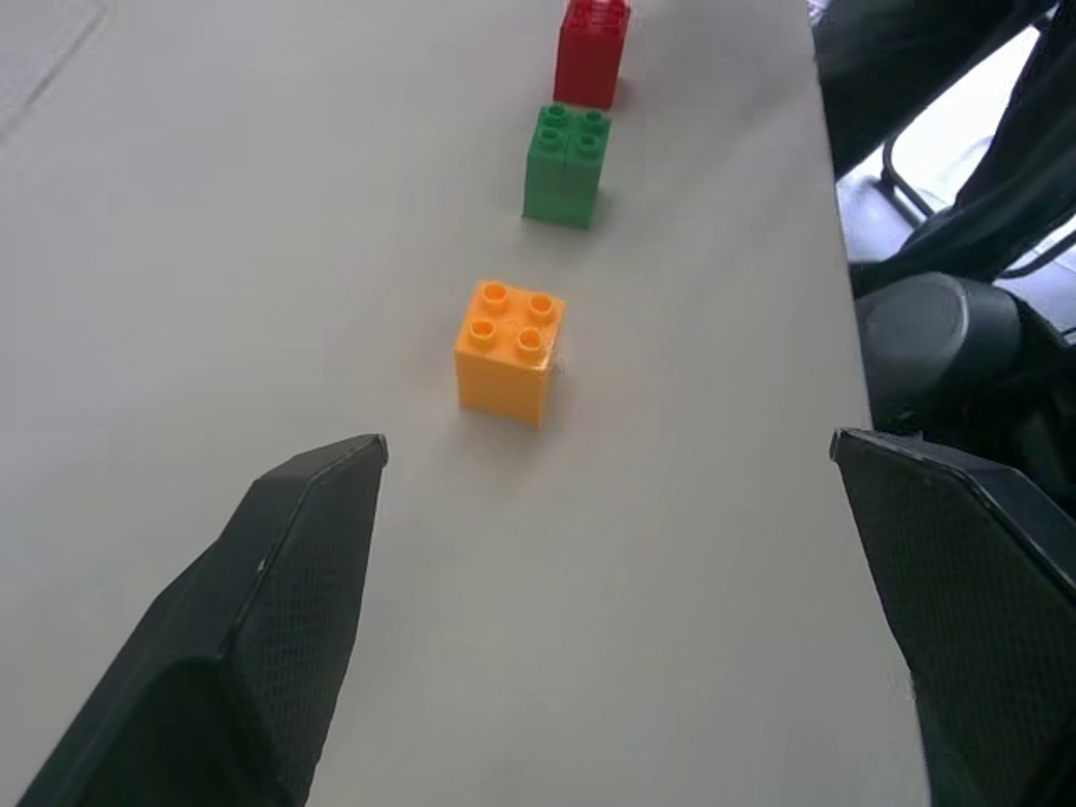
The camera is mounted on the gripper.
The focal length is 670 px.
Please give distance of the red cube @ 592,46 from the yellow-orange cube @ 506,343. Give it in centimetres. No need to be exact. 17
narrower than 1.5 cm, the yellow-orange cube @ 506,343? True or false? false
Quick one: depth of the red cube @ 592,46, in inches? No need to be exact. 12
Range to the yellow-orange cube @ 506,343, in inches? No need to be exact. 8
